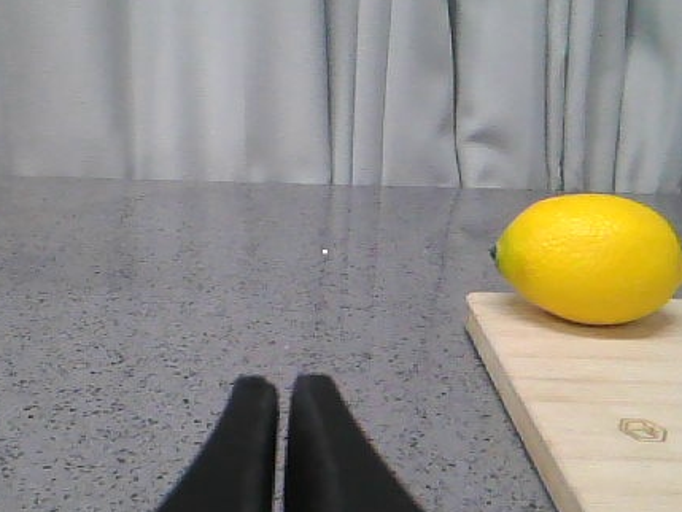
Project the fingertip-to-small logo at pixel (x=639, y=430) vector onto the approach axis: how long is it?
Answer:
about 6.0 inches
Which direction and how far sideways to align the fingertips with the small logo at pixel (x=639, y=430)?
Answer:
5.4 inches right
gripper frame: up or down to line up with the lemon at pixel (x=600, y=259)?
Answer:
down
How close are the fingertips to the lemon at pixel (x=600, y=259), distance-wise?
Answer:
about 11.4 inches
